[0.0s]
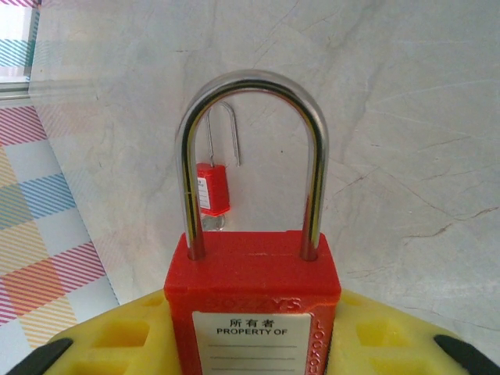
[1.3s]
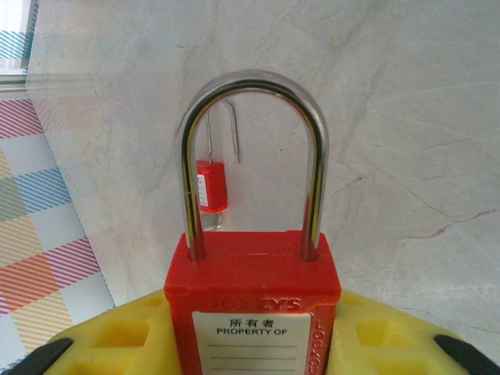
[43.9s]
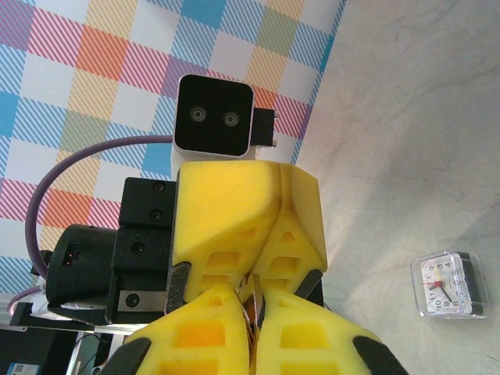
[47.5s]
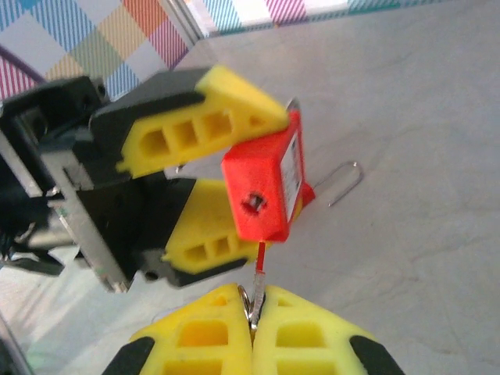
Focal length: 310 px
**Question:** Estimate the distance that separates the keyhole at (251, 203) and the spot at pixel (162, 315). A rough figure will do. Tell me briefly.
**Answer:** Roughly 281mm in a straight line.

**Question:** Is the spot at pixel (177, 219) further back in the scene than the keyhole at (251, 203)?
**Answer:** yes

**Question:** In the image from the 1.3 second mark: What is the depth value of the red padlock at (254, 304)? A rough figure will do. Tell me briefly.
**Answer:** Somewhere near 67mm.

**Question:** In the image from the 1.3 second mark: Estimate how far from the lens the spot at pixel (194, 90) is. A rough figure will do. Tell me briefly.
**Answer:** Maybe 284mm.

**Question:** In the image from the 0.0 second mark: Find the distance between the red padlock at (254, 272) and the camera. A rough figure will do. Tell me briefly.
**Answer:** Maybe 72mm.

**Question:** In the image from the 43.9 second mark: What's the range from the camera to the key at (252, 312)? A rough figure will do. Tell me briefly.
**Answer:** I'd estimate 78mm.

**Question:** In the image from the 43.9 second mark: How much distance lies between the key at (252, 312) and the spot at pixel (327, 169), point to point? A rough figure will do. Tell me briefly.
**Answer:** Roughly 538mm.

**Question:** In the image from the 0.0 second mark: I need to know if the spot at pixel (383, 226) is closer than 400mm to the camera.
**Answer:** yes

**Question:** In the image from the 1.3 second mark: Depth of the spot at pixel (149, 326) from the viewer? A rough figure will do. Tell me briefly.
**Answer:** Approximately 70mm.

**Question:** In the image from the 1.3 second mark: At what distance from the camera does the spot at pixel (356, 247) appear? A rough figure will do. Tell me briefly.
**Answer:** Maybe 213mm.

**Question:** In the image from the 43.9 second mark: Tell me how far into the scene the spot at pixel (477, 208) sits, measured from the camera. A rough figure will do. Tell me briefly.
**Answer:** Close to 308mm.

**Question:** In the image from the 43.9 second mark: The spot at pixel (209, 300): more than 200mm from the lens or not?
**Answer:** no

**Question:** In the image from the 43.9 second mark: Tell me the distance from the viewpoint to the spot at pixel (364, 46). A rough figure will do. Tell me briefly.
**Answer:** About 568mm.

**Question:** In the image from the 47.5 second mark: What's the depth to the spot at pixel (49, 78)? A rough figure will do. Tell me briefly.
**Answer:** I'd estimate 608mm.

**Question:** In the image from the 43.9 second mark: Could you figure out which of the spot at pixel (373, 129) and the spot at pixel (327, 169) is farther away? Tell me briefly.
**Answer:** The spot at pixel (327, 169) is further away.

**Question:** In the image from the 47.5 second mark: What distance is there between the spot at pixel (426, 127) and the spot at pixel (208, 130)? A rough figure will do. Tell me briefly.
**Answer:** Around 311mm.

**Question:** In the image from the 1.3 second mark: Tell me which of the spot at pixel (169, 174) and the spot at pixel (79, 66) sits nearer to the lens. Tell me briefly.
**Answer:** The spot at pixel (169, 174), by the look of it.

